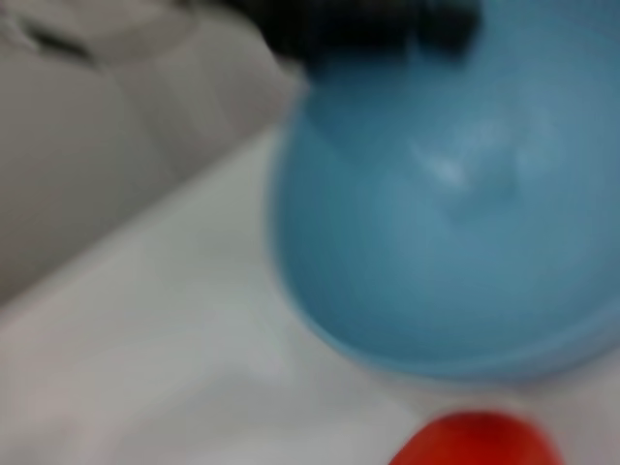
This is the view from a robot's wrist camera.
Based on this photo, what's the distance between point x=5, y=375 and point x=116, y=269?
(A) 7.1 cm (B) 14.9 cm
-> B
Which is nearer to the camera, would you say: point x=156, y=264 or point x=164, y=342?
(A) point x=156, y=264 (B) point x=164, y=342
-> B
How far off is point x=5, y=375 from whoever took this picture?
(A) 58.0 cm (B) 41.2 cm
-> A
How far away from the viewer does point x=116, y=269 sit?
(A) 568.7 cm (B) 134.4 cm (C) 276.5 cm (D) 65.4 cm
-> D
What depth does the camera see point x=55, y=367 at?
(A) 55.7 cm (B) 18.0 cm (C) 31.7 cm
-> A
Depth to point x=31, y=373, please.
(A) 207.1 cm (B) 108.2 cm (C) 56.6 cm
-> C
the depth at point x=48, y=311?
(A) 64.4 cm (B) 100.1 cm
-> A
